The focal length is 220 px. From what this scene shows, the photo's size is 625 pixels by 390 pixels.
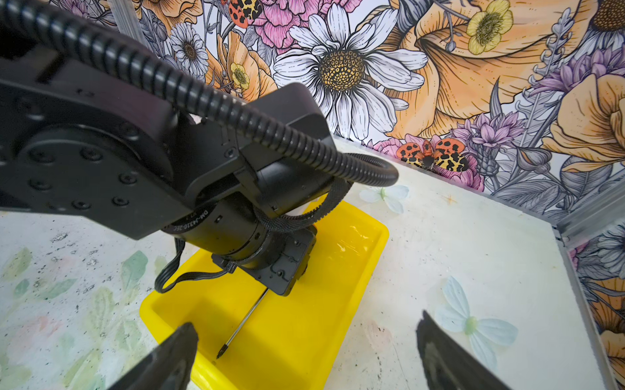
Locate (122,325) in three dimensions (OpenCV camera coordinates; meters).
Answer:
(-0.228, 0.146, 0.254)

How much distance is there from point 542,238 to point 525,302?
170 mm

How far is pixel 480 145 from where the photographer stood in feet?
1.571

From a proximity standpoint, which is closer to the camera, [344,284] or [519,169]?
[344,284]

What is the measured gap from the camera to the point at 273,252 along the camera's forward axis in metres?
0.204

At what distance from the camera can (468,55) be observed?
40.5 cm

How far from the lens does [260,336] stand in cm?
26.4

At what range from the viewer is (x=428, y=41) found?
416 mm

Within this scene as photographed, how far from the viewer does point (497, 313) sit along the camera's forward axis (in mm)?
331

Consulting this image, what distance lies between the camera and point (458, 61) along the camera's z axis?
41.5 centimetres

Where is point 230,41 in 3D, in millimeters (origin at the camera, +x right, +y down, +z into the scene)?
(-209, -362, 574)

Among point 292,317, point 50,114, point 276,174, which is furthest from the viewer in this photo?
point 292,317

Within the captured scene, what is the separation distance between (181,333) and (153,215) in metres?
0.052

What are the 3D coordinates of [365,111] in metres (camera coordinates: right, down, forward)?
(0.124, -0.182, 0.537)

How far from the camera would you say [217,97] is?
0.065 meters

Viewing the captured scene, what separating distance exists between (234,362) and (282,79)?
0.561 m

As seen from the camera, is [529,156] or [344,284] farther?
[529,156]

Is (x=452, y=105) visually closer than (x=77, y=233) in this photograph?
No

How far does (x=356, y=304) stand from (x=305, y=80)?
0.491m

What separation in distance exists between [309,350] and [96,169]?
271 millimetres

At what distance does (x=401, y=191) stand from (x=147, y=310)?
450 millimetres

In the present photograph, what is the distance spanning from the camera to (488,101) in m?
0.431

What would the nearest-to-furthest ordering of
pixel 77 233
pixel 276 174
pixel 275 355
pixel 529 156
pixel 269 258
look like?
pixel 276 174
pixel 269 258
pixel 275 355
pixel 77 233
pixel 529 156
